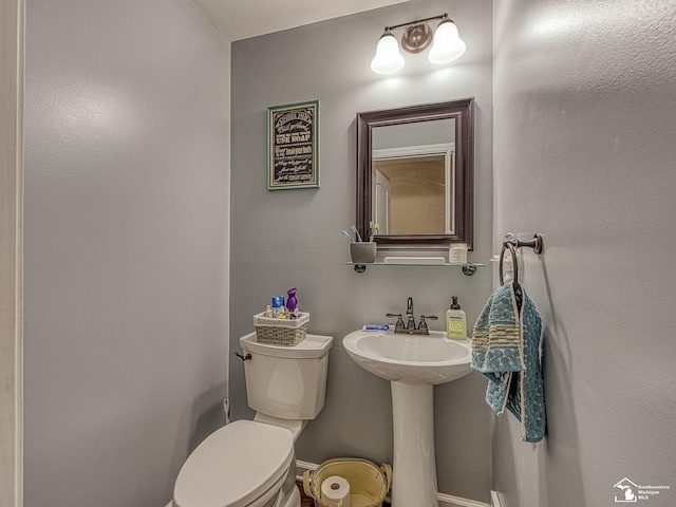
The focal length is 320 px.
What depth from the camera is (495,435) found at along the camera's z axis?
138cm

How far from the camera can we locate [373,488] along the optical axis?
1.53 m

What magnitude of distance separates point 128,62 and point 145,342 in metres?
1.14

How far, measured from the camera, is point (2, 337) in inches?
16.2

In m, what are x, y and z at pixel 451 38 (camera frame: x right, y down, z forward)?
(0.51, -0.97, 1.43)

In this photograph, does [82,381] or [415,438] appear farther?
[415,438]

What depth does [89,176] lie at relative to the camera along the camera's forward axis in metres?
1.11

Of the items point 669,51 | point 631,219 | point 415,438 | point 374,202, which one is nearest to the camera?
point 669,51

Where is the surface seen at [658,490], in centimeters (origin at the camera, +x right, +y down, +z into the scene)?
(36, 27, 36)

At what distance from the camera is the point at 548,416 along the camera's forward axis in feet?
2.32

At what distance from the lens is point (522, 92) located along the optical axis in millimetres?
963

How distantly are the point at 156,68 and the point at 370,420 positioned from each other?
6.37ft

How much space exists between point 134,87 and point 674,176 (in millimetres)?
1627

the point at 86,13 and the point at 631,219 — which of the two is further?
the point at 86,13

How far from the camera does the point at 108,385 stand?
1174mm

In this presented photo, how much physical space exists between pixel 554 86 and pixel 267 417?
170cm

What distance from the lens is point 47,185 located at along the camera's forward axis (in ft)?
3.25

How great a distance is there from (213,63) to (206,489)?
77.8 inches

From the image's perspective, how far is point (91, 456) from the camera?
43.6 inches

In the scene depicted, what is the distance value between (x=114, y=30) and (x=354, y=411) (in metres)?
1.96

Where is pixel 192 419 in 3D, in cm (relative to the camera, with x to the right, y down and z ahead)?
(-73, 84, 158)

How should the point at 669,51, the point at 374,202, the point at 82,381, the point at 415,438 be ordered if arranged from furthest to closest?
the point at 374,202 → the point at 415,438 → the point at 82,381 → the point at 669,51
